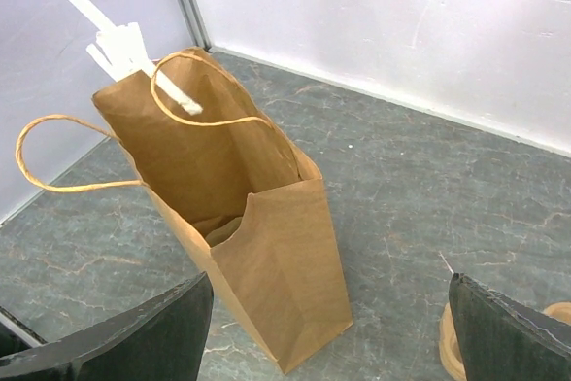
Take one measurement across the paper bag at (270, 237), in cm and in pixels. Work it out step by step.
Actual span: about 34.6 cm
Opposite edges: (183, 110), (338, 334)
Span in pixels = sqrt((338 - 183)^2 + (334 - 110)^2) = 272 px
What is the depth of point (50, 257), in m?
0.698
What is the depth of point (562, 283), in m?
0.602
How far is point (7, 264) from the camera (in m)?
0.695
